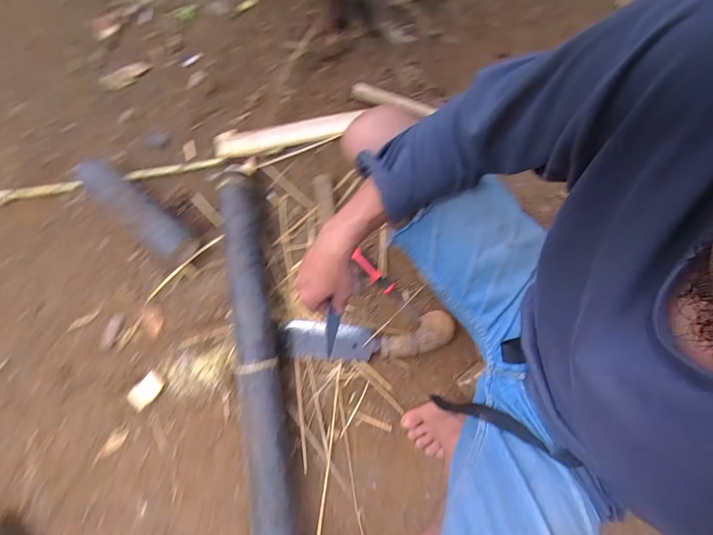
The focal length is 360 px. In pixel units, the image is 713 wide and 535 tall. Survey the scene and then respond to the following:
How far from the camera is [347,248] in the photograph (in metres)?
0.436

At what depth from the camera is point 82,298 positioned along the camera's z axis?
32.38 inches

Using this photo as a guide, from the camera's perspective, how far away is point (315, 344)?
76.2 cm

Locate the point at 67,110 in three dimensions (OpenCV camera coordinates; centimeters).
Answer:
(-78.0, -42.2, 97.0)

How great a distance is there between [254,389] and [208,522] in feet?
0.893

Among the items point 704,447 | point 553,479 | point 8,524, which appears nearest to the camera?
point 704,447

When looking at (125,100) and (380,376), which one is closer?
(380,376)

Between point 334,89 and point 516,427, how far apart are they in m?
0.773

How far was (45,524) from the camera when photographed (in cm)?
67.1

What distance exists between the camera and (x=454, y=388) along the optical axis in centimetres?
72.3

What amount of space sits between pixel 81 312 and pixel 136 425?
0.951 ft

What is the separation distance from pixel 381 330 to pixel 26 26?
1369mm

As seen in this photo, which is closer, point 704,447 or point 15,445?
point 704,447

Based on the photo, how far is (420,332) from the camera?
74.2 cm

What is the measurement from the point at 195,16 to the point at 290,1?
266 mm

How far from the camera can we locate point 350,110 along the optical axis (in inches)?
32.86

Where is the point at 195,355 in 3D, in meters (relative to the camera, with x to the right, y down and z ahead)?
(-0.346, 0.189, 0.770)

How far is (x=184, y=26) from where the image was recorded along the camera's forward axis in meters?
0.986

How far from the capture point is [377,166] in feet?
1.404

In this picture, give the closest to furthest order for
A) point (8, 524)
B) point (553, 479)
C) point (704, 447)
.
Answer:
point (704, 447)
point (553, 479)
point (8, 524)

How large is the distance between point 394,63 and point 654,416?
0.871m

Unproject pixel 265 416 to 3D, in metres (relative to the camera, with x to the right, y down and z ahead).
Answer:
(-0.172, 0.280, 0.675)

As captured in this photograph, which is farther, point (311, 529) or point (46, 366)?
point (46, 366)
